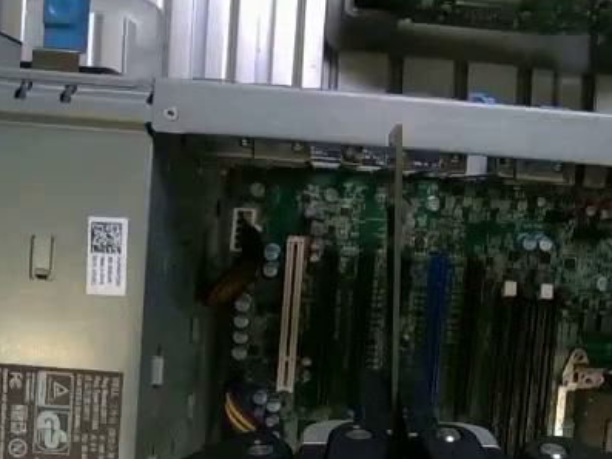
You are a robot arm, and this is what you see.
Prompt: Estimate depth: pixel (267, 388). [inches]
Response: That's 13.9 in.

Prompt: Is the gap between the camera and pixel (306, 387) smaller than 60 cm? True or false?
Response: True

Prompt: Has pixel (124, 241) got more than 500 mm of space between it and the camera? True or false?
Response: False

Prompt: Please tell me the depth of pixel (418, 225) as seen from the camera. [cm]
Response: Pixel (418, 225) sits about 34.6 cm away.

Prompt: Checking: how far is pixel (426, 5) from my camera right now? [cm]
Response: That's 31.1 cm.

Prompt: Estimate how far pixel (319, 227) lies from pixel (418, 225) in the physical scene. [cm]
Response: About 5.7 cm, straight-line.

